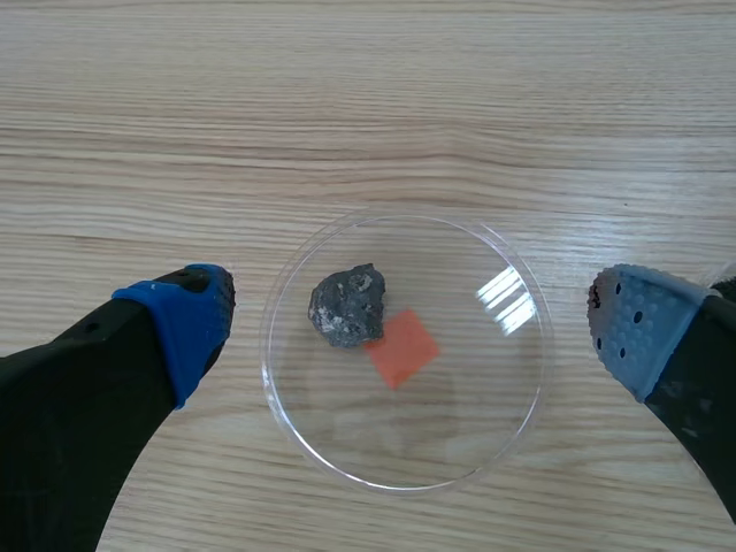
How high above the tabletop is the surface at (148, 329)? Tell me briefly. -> Its height is 0.079 m.
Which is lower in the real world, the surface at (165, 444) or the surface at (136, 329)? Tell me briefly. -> It's the surface at (165, 444).
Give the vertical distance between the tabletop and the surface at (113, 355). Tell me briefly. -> It's 0.087 m up.
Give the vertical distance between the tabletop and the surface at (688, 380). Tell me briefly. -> Its height is 0.071 m.
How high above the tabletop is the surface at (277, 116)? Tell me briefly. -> It's 0.000 m up.
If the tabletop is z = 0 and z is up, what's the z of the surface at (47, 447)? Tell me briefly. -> Its height is 0.096 m.
